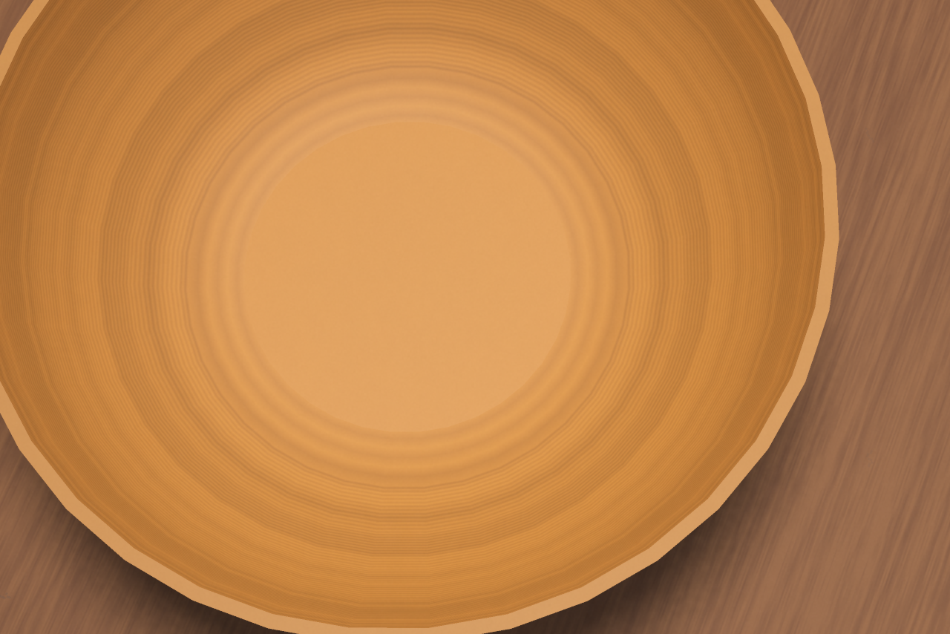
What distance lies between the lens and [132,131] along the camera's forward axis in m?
0.49

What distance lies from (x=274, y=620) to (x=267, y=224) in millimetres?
113

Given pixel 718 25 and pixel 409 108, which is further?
pixel 409 108

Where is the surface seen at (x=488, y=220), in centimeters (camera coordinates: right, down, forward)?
(0.3, -2.3, 49.9)

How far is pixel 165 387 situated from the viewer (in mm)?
480

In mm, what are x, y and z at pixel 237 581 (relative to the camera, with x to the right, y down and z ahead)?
(-50, 55, 440)

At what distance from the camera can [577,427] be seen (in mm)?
480

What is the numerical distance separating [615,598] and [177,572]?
0.345 ft

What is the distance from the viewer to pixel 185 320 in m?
0.49

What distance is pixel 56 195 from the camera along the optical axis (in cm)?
47.7

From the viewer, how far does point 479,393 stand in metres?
0.49

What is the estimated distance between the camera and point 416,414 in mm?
485

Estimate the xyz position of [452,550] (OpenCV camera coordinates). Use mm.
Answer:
(-5, 51, 461)

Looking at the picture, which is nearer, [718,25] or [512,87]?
[718,25]

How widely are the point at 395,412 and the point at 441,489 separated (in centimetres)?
2.2

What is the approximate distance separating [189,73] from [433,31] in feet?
0.20

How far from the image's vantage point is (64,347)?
18.37 inches

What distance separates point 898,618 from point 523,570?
9.0 centimetres

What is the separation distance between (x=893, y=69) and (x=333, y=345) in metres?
0.15

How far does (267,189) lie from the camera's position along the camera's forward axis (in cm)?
50.2
